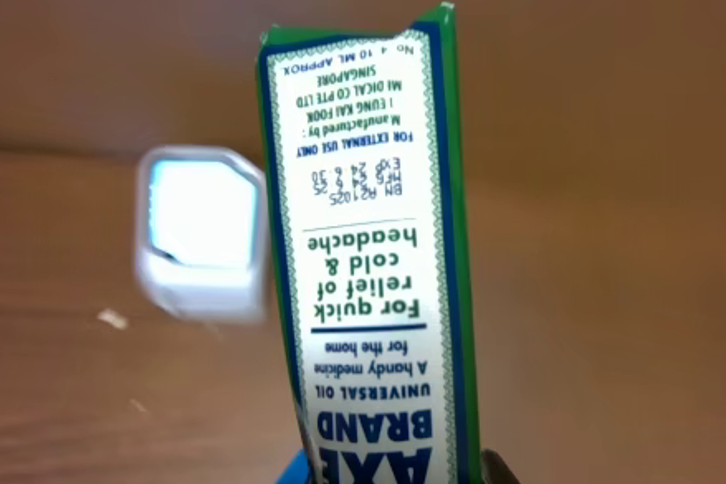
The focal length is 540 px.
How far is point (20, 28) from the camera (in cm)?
40.2
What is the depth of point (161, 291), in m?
0.447
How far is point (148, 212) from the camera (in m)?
0.426
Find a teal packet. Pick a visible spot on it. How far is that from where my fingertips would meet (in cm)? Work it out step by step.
Where the fingertips would meet: pixel (397, 480), depth ≈ 9.5 cm
Teal packet: pixel (358, 90), depth ≈ 6.6 cm
Forward = object depth - fingertip depth = 6.6 - 9.5 = -2.9 cm
Right of the fingertips ≈ -0.5 cm
Down from the fingertips ≈ -5.9 cm
Total distance = √(forward² + right² + down²) = √((-2.9)² + (-0.5)² + (-5.9)²) = 6.6 cm
